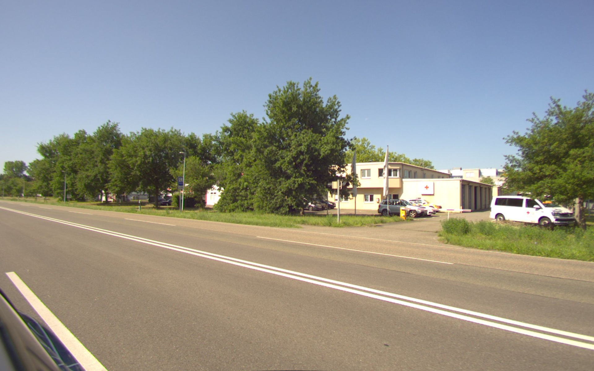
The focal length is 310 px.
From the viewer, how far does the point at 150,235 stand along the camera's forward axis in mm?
10746

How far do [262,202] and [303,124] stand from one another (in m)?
8.45

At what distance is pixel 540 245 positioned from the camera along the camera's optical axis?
9047mm

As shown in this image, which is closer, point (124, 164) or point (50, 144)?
point (124, 164)

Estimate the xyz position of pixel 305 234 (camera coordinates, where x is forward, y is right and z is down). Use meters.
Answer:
(12.41, 0.52, 1.95)

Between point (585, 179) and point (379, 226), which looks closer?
point (585, 179)

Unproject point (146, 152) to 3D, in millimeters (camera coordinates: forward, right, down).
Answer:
(37531, -17776, -3731)

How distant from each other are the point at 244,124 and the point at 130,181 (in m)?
18.2

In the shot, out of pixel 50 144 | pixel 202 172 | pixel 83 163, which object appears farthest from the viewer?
pixel 50 144

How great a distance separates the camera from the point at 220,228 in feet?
46.6

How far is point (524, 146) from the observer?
14.8 meters

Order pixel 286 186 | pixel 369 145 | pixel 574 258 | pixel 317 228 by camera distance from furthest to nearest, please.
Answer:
pixel 369 145
pixel 286 186
pixel 317 228
pixel 574 258

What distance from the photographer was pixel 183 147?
41.5 metres

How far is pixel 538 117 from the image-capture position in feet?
52.9

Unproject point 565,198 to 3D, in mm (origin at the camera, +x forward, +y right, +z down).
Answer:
(13290, 11748, 597)

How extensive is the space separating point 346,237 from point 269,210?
14.3 m

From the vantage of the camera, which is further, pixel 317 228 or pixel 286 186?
pixel 286 186

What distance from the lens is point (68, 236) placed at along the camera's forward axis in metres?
10.4

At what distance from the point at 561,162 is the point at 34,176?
90.8 meters

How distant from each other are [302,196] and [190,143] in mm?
27001

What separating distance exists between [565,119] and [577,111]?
73 cm

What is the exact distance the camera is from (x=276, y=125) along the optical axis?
2595cm

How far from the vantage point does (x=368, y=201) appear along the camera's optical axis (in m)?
48.4
